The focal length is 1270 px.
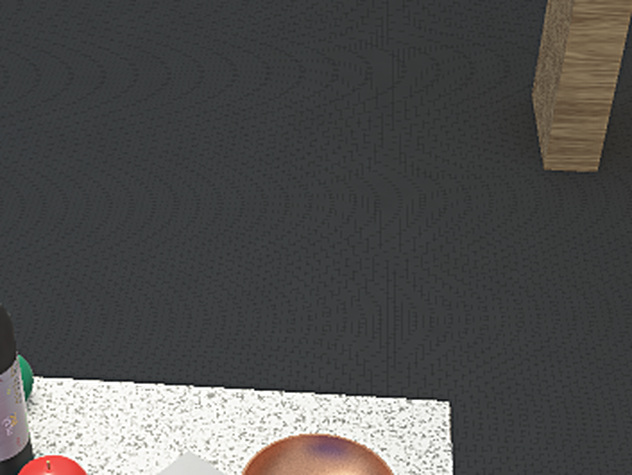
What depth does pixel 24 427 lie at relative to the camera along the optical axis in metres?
1.25

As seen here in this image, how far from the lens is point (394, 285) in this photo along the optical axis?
282.7 cm

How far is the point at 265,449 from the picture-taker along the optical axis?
127.3cm

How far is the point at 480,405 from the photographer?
2.53 m

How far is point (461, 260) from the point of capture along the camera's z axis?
2.91 meters

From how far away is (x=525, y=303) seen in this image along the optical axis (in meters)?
2.79

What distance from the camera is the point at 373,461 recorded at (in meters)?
1.27
